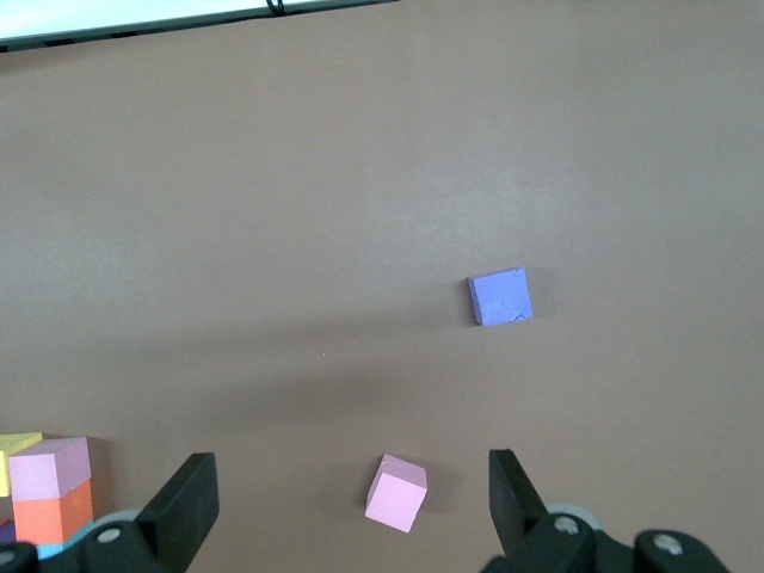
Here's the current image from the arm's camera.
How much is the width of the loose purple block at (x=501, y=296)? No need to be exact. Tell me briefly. About 7 centimetres across.
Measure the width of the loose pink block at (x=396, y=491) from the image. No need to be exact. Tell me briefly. 7 centimetres
